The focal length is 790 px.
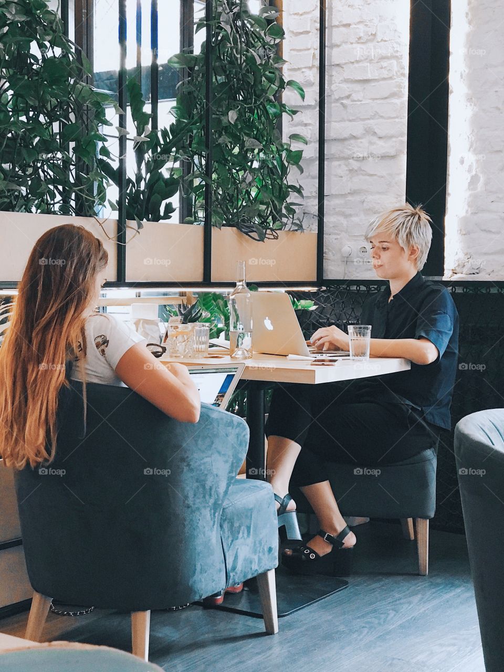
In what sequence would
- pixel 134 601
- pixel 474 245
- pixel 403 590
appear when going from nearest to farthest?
pixel 134 601 → pixel 403 590 → pixel 474 245

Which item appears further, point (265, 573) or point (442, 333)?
point (442, 333)

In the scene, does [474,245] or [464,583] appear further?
[474,245]

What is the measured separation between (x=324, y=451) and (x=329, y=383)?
30 cm

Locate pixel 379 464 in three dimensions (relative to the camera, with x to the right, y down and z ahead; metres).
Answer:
(0.48, 0.49, 3.00)

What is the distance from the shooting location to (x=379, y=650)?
2340mm

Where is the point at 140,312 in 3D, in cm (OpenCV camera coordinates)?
(-42, -9, 297)

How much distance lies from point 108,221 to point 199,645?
1.56 metres

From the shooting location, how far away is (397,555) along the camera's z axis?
129 inches

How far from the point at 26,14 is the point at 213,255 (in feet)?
4.18

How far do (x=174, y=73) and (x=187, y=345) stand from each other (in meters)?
1.63

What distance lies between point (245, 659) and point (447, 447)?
5.48ft

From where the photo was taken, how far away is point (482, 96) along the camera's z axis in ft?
11.6

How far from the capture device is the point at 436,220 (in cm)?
369

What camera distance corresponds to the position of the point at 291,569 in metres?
2.98

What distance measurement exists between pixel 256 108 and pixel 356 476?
70.0 inches

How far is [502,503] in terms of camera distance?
37.3 inches

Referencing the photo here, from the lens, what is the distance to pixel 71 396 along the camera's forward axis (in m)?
1.93

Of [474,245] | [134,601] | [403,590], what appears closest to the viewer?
[134,601]

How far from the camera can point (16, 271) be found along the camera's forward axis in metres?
2.65

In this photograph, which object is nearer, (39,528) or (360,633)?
(39,528)

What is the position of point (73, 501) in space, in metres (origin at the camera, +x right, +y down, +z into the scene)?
(-0.45, 0.41, 1.99)

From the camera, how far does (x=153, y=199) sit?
10.5ft
